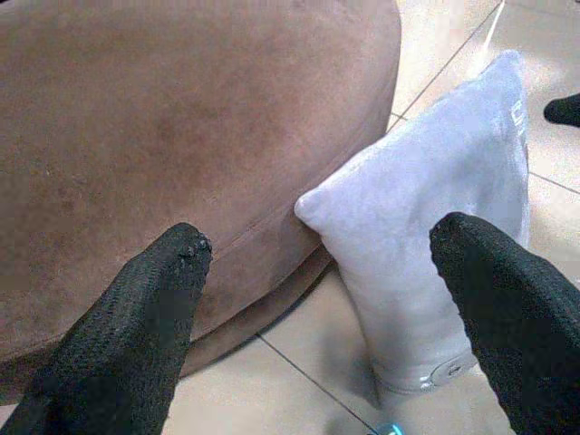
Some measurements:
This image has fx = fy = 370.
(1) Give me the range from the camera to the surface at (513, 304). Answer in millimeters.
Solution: approx. 69 mm
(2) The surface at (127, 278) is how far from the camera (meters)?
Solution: approx. 0.072 m
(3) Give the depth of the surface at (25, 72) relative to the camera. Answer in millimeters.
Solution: approx. 339 mm
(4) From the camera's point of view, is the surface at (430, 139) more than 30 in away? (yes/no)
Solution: no
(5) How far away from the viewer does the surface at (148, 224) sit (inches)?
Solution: approx. 10.8 in
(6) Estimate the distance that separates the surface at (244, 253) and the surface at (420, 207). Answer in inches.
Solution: approx. 6.3 in
